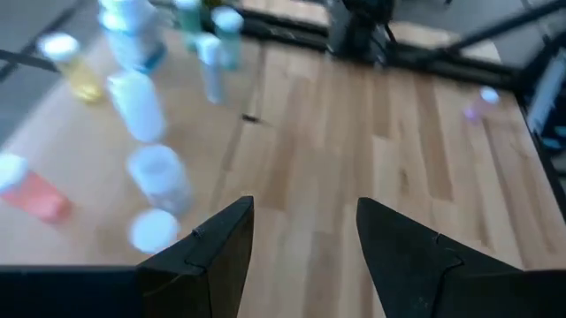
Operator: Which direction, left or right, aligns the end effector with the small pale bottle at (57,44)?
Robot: Left
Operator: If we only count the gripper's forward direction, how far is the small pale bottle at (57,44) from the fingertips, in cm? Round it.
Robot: Approximately 17 centimeters
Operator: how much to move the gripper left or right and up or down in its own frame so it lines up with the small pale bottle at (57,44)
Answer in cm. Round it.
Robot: 21 centimeters to the left, 7 centimeters up
